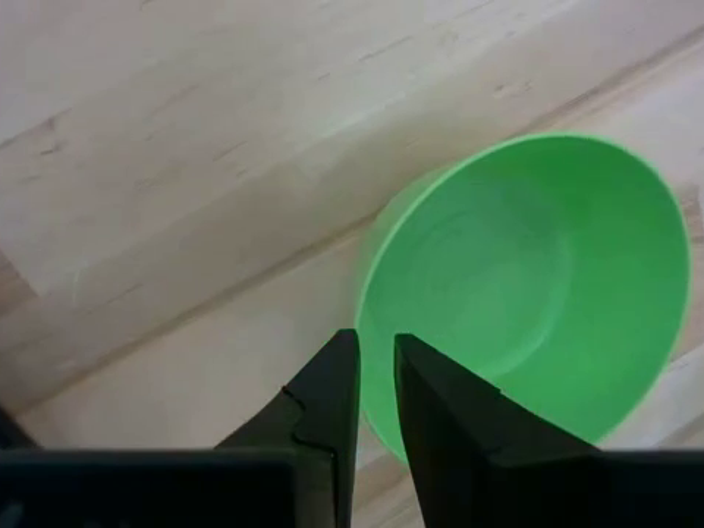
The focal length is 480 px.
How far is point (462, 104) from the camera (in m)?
0.169
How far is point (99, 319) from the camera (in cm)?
16.0
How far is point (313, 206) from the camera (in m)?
0.167
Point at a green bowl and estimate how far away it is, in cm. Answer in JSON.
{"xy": [527, 254], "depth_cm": 18.7}
